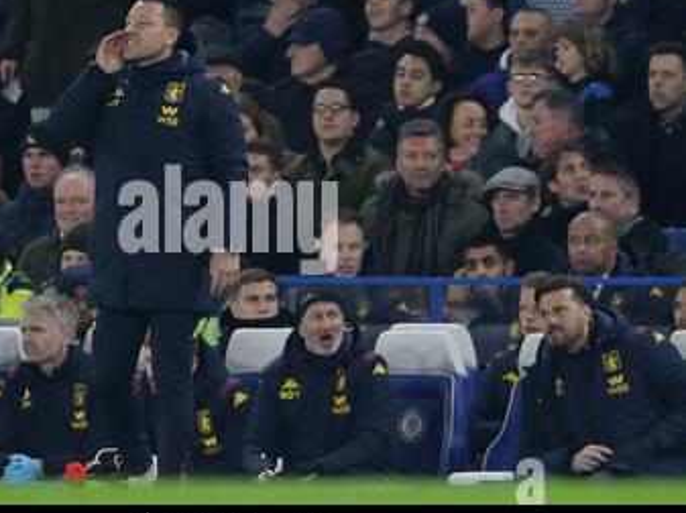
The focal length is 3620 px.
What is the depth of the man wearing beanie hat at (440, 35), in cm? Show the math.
Endpoints: (449, 0), (449, 66)
Actual size ≈ 38.2 cm
Size in the image = 66 - 0 = 66 px
Depth = focal length × actual size / size in the image = 3620 × 38.2 / 66 = 2095.2 cm
